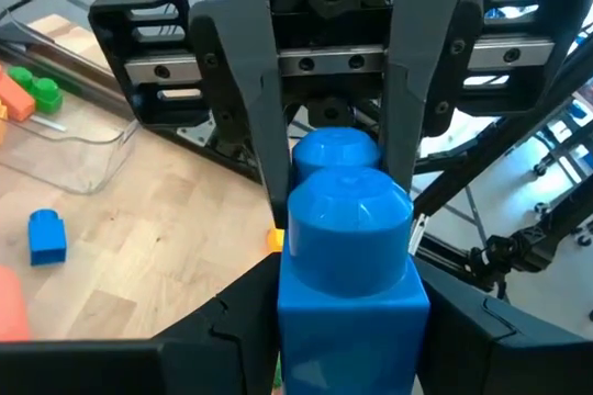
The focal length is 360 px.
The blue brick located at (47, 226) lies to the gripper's left.
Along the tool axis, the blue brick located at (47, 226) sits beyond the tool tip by 10in.
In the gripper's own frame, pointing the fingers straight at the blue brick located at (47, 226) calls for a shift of 11in left and 4in down.
